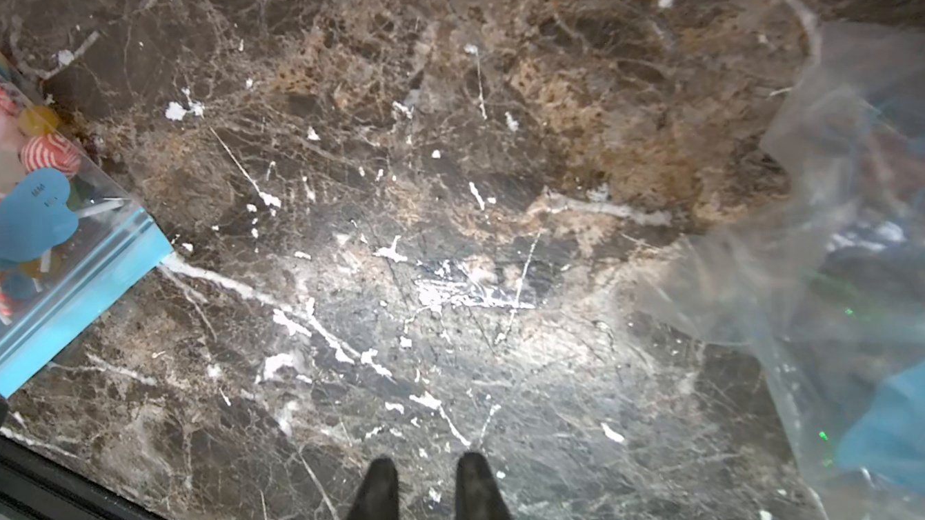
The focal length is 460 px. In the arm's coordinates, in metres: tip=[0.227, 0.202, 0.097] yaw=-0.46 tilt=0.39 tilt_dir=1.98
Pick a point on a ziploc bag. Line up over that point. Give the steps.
Ziploc bag: at (12, 234)
Going straight down, the gripper lands at: (497, 308)
Offset right in the picture ≈ -0.220 m
Offset up in the picture ≈ 0.015 m
Picture right, in the arm's axes = (cos(yaw), sin(yaw)) = (cos(-0.46), sin(-0.46)) = (0.896, -0.444)
Picture up, in the arm's axes = (-sin(yaw), cos(yaw)) = (0.444, 0.896)
Move = offset right * picture right + offset up * picture up = -0.220 * (0.896, -0.444) + 0.015 * (0.444, 0.896) = (-0.190, 0.111) m
New position = tip + move = (0.227, 0.202) + (-0.190, 0.111) = (0.037, 0.313) m
Length of the move = sqrt((-0.190)^2 + 0.111^2) = 0.220 m
Lined up already (within 0.02 m)? 0.220 >= 0.02, so no
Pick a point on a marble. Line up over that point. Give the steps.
Marble: at (421, 100)
Going straight down, the gripper lands at: (497, 308)
Offset right in the picture ≈ -0.030 m
Offset up in the picture ≈ 0.072 m
Picture right, in the arm's axes = (cos(yaw), sin(yaw)) = (cos(-0.46), sin(-0.46)) = (0.896, -0.444)
Picture up, in the arm's axes = (-sin(yaw), cos(yaw)) = (0.444, 0.896)
Move = offset right * picture right + offset up * picture up = -0.030 * (0.896, -0.444) + 0.072 * (0.444, 0.896) = (0.005, 0.078) m
New position = tip + move = (0.227, 0.202) + (0.005, 0.078) = (0.232, 0.280) m
Length of the move = sqrt(0.005^2 + 0.078^2) = 0.078 m
Lined up already (within 0.02 m)? 0.078 >= 0.02, so no
